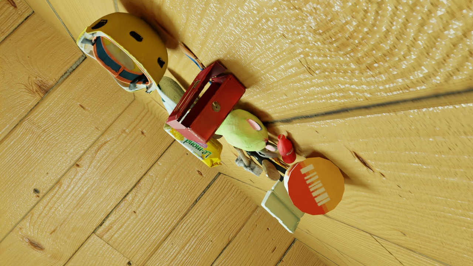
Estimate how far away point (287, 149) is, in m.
0.81
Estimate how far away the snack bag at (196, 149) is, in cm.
123.7
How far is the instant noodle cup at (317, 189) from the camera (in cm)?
79.0
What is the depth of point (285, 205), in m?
1.22
